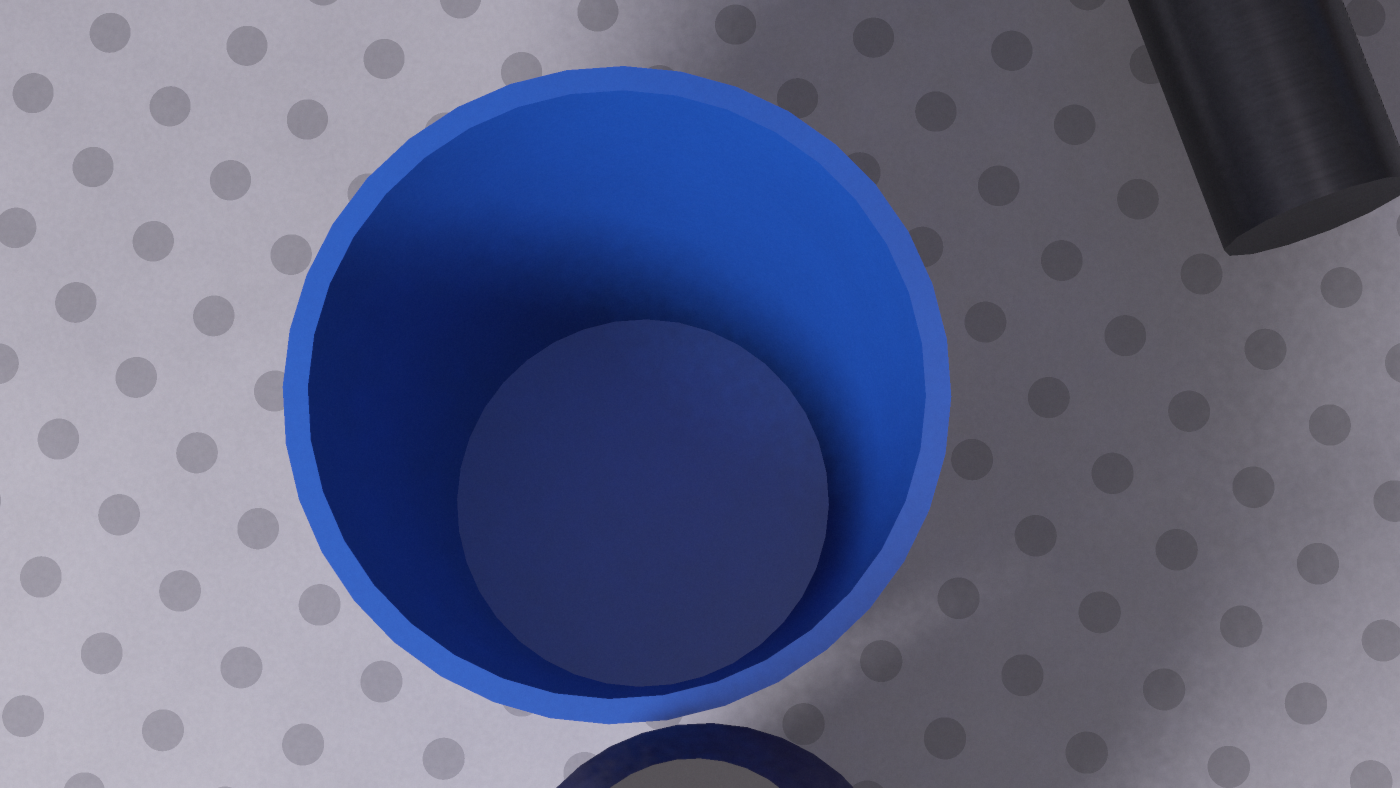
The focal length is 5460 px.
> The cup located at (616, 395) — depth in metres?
0.732 m.
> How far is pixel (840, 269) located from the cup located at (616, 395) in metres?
0.065 m.
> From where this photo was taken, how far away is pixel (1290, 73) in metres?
0.715 m.
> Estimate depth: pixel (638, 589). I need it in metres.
0.727 m.
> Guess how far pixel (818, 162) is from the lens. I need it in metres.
0.654 m.
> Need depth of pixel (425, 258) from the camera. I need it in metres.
0.679 m.
